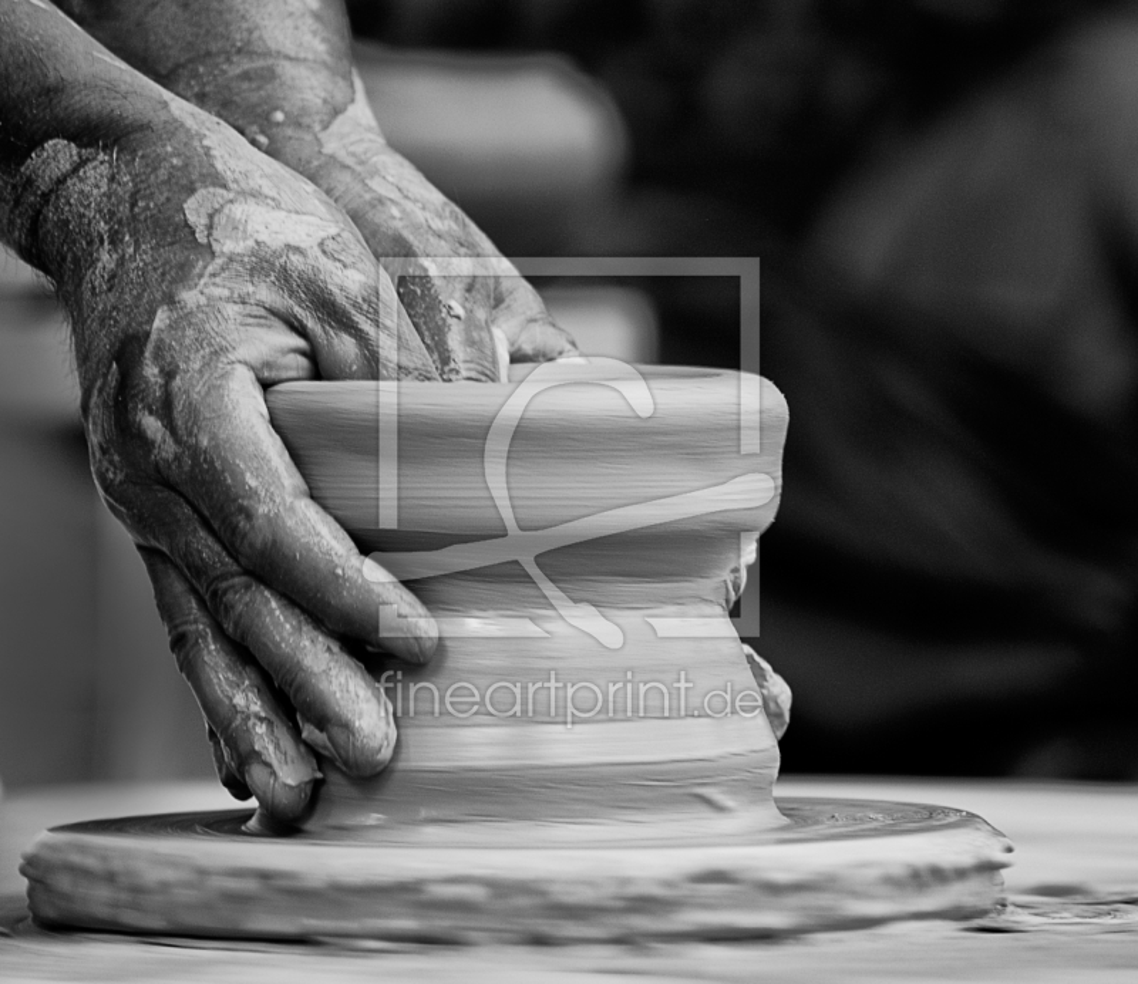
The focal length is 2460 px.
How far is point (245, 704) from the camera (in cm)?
75.0
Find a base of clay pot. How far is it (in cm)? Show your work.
Location: (519, 883)
Endpoints: (29, 883), (996, 876)
Size in pixels = √((996 - 29)² + (883 - 876)²) = 967 px
Actual size ≈ 27.0 cm
Distance = focal length · actual size / size in pixels = 2460 · 27.0 / 967 = 68.7 cm
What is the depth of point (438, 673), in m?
0.736
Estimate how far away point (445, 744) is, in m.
0.731
